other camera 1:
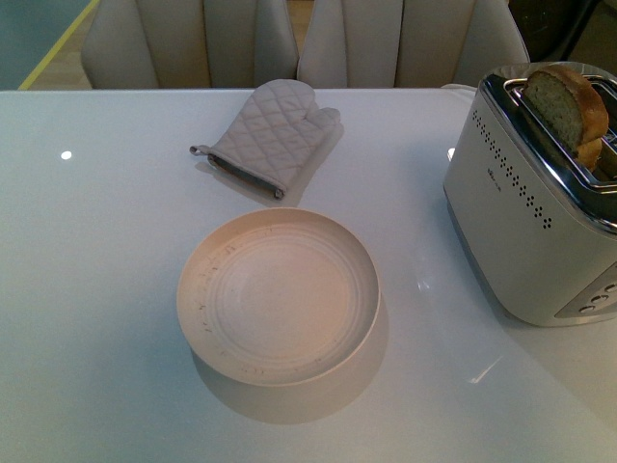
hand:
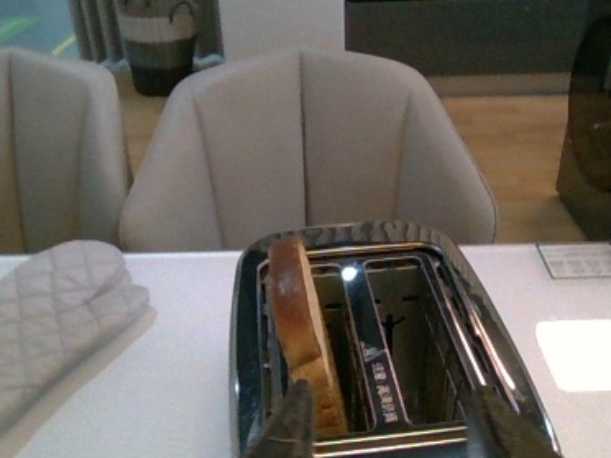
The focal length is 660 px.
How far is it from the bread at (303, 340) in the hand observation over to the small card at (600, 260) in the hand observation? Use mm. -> 555 millimetres
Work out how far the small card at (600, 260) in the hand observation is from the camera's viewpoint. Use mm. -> 751 millimetres
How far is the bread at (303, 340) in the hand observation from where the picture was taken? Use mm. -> 318 millimetres
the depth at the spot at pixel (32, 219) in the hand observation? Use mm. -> 1027 millimetres
